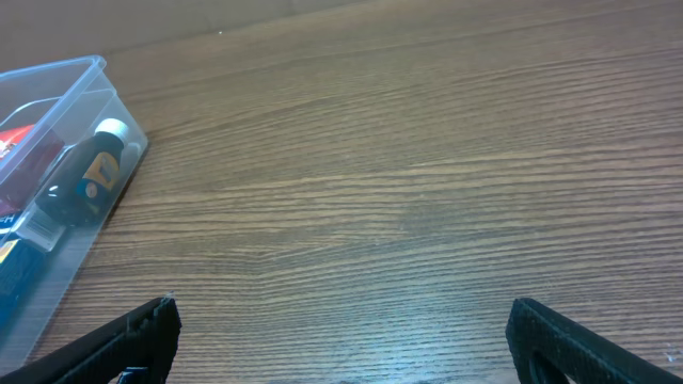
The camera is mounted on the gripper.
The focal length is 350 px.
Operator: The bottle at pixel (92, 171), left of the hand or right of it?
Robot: left
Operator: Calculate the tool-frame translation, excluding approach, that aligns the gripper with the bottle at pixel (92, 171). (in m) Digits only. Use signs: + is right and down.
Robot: [-0.229, 0.044]
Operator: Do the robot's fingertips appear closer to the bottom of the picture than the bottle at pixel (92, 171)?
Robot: yes
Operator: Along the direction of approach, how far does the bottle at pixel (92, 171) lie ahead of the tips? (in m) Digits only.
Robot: 0.222
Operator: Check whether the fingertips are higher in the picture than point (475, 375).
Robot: yes
